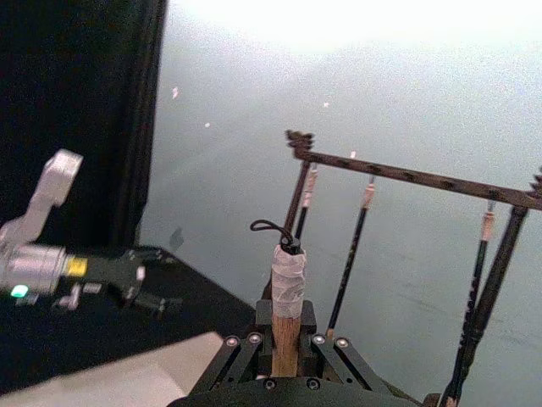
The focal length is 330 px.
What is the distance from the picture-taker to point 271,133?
0.722 metres

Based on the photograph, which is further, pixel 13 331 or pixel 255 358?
pixel 13 331

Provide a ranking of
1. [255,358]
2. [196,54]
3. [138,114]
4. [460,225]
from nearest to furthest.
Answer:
[255,358]
[460,225]
[196,54]
[138,114]

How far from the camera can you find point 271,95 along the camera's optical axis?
0.725 m

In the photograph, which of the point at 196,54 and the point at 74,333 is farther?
the point at 196,54

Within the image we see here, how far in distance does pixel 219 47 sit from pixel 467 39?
0.583 m

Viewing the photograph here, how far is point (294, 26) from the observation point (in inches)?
27.14

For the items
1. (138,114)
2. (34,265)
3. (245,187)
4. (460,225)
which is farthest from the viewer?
(138,114)

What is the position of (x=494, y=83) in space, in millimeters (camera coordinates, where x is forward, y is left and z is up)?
(450, -308, 164)

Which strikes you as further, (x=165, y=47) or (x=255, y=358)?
(x=165, y=47)

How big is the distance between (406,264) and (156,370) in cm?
40.3

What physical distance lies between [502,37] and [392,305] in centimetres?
41.4

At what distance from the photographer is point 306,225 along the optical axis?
0.653 meters

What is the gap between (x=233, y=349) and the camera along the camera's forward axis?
0.453ft

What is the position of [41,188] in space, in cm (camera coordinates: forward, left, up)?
(32.9, 22.7, 1.5)

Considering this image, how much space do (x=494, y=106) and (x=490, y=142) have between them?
0.048 metres

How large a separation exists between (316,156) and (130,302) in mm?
302

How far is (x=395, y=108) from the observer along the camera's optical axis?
54.2 centimetres

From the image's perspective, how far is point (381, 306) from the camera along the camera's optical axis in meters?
0.546

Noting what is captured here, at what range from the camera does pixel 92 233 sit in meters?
1.014

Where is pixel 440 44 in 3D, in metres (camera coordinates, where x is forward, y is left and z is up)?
(0.497, -0.258, 0.239)

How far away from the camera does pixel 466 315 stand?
31.3cm

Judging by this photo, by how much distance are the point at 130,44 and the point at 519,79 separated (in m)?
0.977
